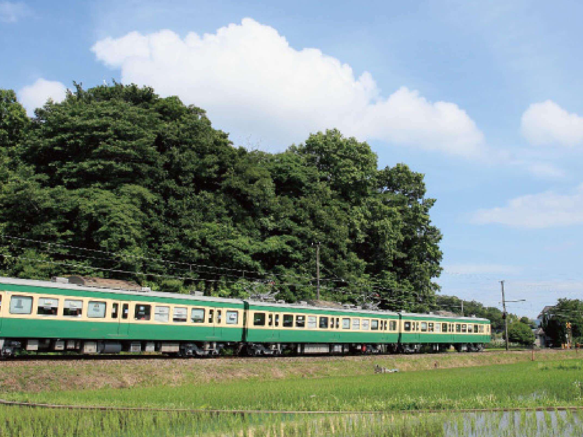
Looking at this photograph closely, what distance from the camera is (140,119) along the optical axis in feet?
131

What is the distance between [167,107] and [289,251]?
14.2 meters

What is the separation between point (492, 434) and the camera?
9.82 metres

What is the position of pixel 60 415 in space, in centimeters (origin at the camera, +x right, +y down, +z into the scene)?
(-422, 361, 1163)

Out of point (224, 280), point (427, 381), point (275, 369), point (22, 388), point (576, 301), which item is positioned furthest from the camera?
point (576, 301)

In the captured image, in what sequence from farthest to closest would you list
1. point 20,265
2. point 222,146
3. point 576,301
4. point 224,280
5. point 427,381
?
point 576,301 → point 222,146 → point 224,280 → point 20,265 → point 427,381

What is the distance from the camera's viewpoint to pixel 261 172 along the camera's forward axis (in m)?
42.8

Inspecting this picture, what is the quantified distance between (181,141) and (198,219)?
633 centimetres

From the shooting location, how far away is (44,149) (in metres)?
39.7

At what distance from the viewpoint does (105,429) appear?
1061 centimetres

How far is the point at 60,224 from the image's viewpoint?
110ft

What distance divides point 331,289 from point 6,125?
2693 centimetres

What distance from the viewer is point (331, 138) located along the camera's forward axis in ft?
165

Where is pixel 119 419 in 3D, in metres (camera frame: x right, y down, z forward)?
(-3.10, 3.64, 11.41)

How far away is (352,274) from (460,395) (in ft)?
93.4

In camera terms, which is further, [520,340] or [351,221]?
[520,340]

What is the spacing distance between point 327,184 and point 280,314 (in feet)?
72.0

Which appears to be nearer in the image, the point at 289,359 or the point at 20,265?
the point at 289,359

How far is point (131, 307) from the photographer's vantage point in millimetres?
22161

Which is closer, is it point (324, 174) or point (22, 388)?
point (22, 388)

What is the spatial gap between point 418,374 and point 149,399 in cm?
1397

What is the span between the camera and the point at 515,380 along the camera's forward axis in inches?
758

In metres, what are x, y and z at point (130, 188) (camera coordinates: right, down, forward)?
(-8.90, -1.68, 35.03)
